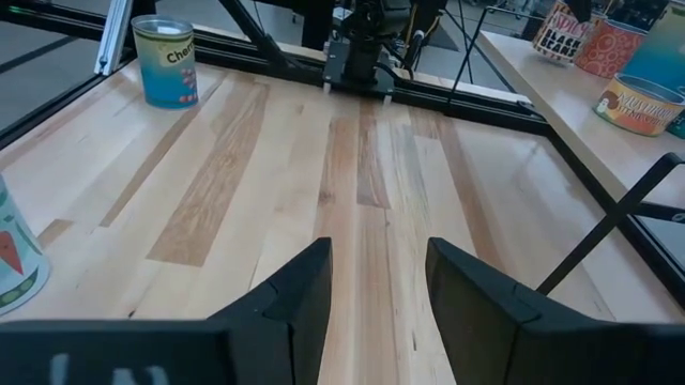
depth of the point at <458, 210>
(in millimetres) 421 millimetres
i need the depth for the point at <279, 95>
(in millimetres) 552 millimetres
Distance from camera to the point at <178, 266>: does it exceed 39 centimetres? no
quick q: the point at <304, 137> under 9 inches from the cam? no
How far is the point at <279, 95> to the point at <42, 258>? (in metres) 0.380 metres
